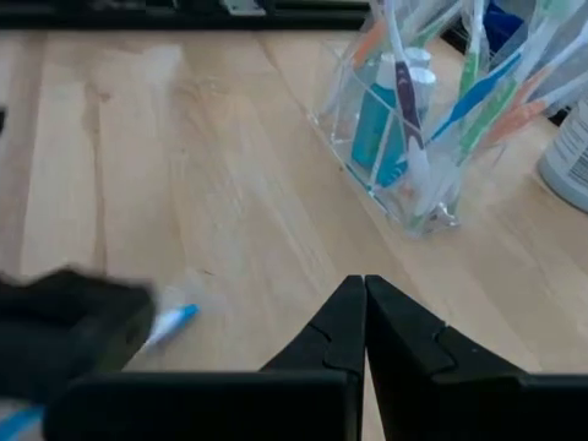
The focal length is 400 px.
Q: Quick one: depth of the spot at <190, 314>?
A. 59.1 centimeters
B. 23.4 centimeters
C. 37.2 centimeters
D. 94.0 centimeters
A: B. 23.4 centimeters
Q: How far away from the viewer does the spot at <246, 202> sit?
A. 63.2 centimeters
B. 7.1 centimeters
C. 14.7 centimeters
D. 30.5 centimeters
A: D. 30.5 centimeters
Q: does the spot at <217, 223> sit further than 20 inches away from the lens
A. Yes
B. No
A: B. No
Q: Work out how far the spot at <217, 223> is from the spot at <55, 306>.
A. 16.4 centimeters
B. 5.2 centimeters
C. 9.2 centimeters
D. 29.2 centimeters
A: A. 16.4 centimeters
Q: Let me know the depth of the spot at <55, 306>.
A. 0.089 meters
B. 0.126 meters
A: B. 0.126 meters
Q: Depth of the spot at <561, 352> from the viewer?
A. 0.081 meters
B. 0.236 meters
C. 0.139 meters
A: B. 0.236 meters
